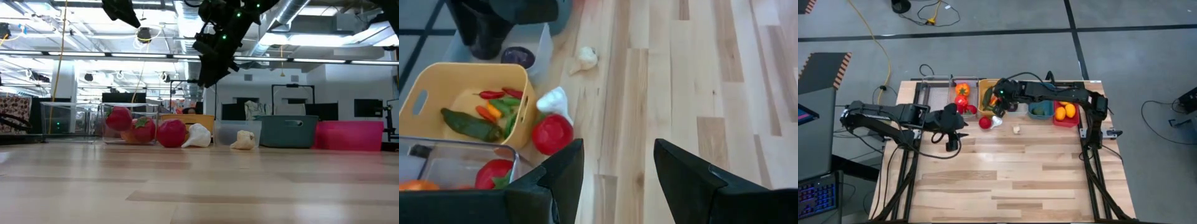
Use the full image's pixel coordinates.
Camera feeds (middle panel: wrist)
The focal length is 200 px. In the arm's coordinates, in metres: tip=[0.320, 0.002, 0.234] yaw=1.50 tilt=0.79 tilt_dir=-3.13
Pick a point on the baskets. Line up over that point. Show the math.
Baskets: pixel (525, 115)
Where the gripper would land: (619, 188)
Gap right in the image: about -0.150 m
Gap up in the image: about 0.110 m
Image right, in the arm's axes = (cos(yaw), sin(yaw)) = (cos(1.50), sin(1.50)) = (0.071, 0.997)
Image up, in the arm's axes = (-sin(yaw), cos(yaw)) = (-0.997, 0.071)
Move = gap right * image right + gap up * image up = -0.150 * (0.071, 0.997) + 0.110 * (-0.997, 0.071) = (-0.120, -0.142) m
Goal = tip + move = (0.320, 0.002) + (-0.120, -0.142) = (0.200, -0.140) m
Distance to move = sqrt((-0.120)^2 + (-0.142)^2) = 0.186 m
Lined up to begin with (within 0.02 m)? 0.186 >= 0.02, so no
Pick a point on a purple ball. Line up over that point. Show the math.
Purple ball: pixel (518, 56)
Where the gripper would land: (619, 188)
Gap right in the image: about -0.183 m
Gap up in the image: about 0.231 m
Image right, in the arm's axes = (cos(yaw), sin(yaw)) = (cos(1.50), sin(1.50)) = (0.071, 0.997)
Image up, in the arm's axes = (-sin(yaw), cos(yaw)) = (-0.997, 0.071)
Move = gap right * image right + gap up * image up = -0.183 * (0.071, 0.997) + 0.231 * (-0.997, 0.071) = (-0.243, -0.166) m
Goal = tip + move = (0.320, 0.002) + (-0.243, -0.166) = (0.077, -0.164) m
Distance to move = sqrt((-0.243)^2 + (-0.166)^2) = 0.294 m
Lined up to begin with (within 0.02 m)? 0.294 >= 0.02, so no
